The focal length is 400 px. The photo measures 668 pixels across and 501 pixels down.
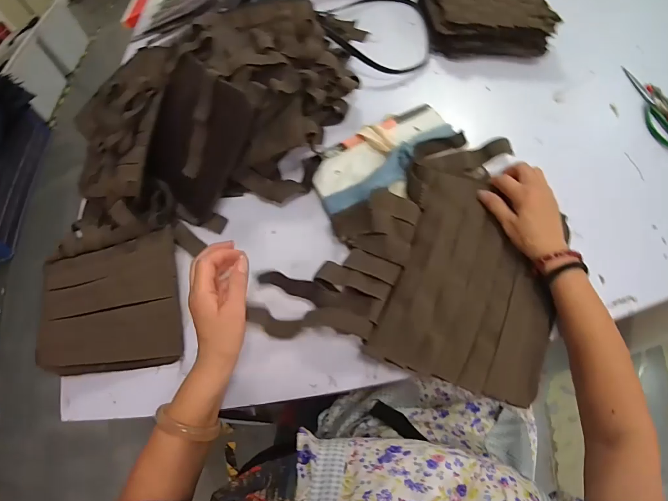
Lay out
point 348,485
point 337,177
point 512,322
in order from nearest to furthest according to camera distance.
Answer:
point 348,485, point 512,322, point 337,177

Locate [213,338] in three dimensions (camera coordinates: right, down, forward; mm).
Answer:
(-114, 82, 355)

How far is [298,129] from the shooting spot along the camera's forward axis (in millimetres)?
475

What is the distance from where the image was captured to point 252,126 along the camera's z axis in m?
0.465

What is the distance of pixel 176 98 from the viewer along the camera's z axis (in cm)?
49.8

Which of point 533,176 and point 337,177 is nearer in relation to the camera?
point 533,176

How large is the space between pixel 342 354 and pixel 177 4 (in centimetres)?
104.7

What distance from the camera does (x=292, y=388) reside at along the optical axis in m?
0.412

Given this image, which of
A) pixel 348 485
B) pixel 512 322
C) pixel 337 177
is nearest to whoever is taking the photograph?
pixel 348 485

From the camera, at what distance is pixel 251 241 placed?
50.9 centimetres

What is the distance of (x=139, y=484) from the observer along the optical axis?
0.313 metres

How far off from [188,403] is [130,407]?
159 millimetres

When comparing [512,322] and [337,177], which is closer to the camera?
[512,322]

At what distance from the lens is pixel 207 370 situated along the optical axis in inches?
14.05

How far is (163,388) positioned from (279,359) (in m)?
0.163

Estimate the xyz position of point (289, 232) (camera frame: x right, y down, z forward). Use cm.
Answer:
(-5.7, -2.4, 50.4)

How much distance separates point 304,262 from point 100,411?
1.156 ft

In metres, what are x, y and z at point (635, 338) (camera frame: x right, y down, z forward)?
(0.794, 0.208, 0.791)

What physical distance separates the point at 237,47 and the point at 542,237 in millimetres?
459

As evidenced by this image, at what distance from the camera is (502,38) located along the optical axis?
0.529 meters

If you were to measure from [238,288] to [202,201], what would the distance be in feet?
0.636

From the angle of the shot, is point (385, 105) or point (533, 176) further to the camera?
point (385, 105)

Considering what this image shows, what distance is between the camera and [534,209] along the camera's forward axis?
1.264 feet
